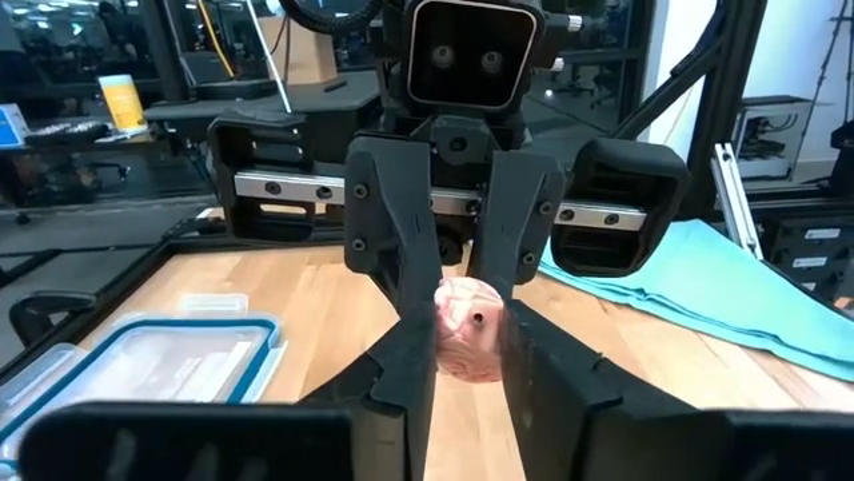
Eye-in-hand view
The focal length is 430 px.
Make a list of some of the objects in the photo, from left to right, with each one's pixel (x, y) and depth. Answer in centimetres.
1. yellow canister: [120, 95], 170.9 cm
2. clear plastic container: [162, 360], 38.8 cm
3. cardboard box: [312, 55], 107.6 cm
4. blue cloth: [697, 278], 45.2 cm

